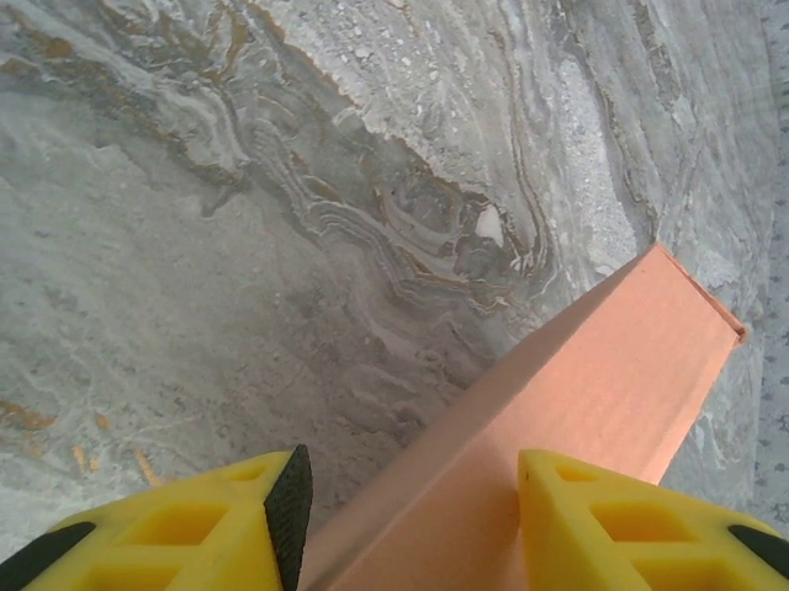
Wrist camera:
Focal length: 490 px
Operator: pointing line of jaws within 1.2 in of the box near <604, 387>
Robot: No
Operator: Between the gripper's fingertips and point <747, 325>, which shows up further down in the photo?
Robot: The gripper's fingertips
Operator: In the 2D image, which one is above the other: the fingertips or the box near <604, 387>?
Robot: The box near <604, 387>
